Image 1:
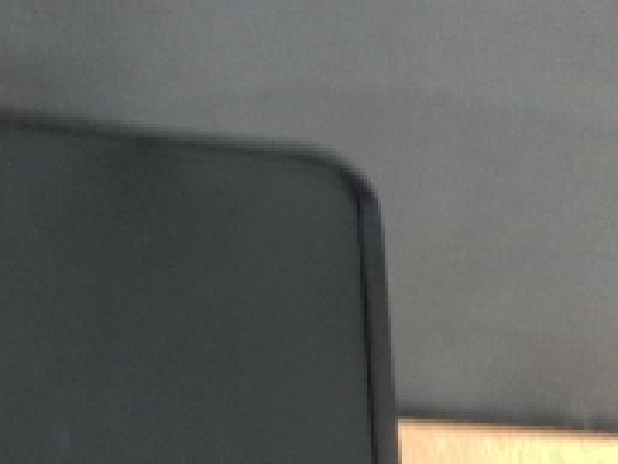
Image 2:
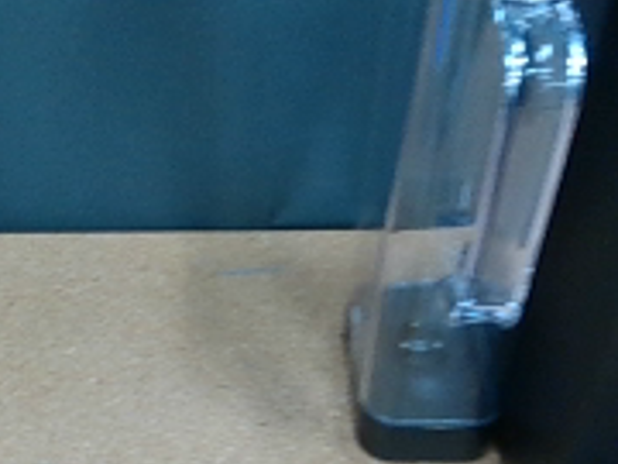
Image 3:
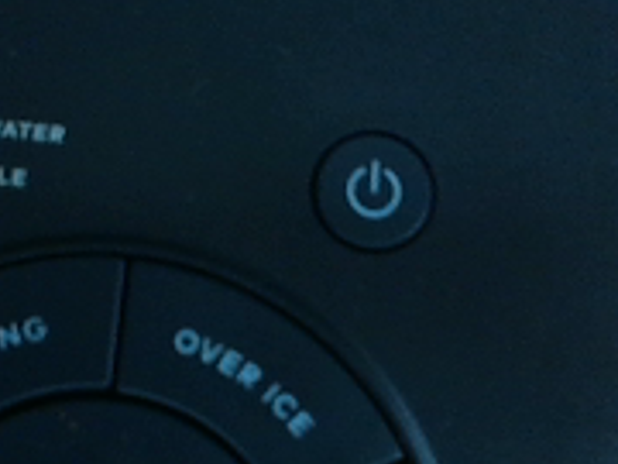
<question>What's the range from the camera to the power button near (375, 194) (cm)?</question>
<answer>10.6</answer>
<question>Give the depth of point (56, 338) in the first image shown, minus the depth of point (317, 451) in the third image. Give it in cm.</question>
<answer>10.9</answer>
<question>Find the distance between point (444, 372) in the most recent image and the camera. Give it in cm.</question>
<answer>10.3</answer>
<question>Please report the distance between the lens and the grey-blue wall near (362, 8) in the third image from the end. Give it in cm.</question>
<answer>41.1</answer>
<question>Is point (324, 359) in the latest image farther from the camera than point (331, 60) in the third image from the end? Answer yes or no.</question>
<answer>No.</answer>
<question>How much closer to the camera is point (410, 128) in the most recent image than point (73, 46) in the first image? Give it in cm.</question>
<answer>28.4</answer>
